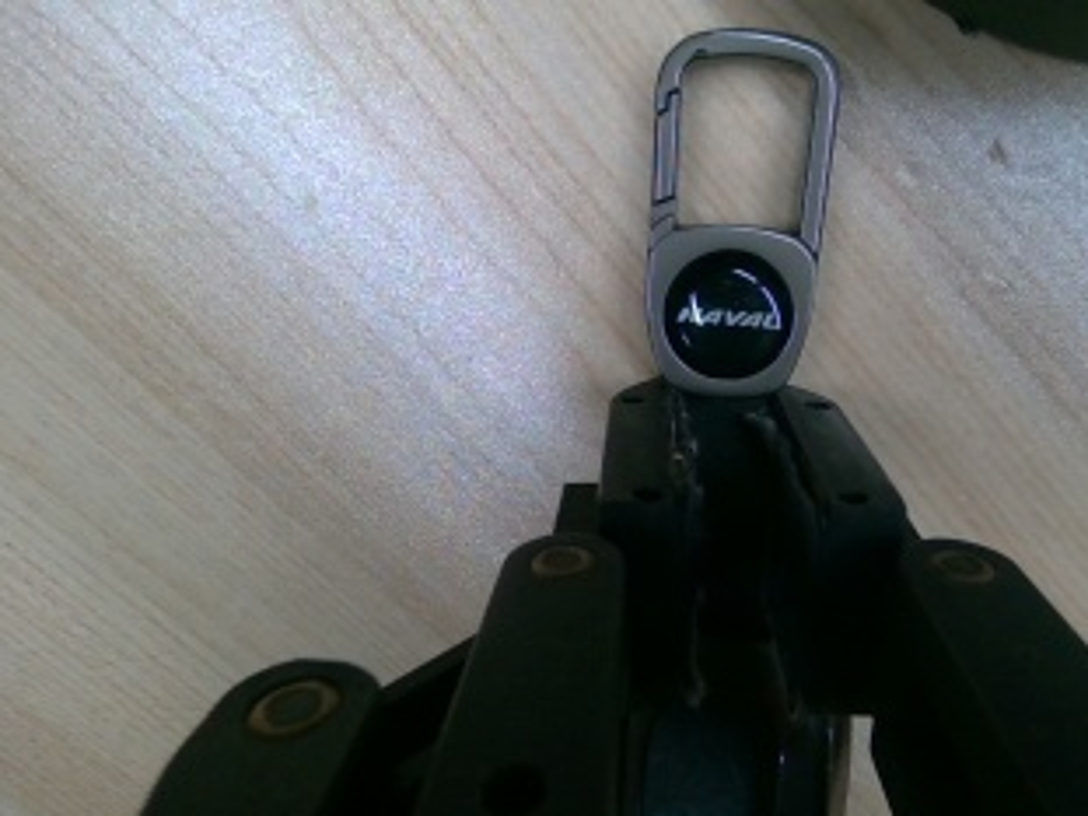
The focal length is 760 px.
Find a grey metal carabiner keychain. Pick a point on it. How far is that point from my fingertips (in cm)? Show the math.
Where the fingertips would meet: at (715, 478), depth: about 11.2 cm
Grey metal carabiner keychain: at (732, 271), depth: about 8.0 cm
Ahead = object depth - fingertip depth = 8.0 - 11.2 = -3.2 cm
Right of the fingertips: about -0.1 cm
Down from the fingertips: about -2.4 cm
Straight-line distance = sqrt(ahead^2 + right^2 + down^2) = sqrt((-3.2)^2 + (-0.1)^2 + (-2.4)^2) = 4.0 cm
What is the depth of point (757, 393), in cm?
8.6
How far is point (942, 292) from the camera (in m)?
0.100
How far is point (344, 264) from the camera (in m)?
0.101
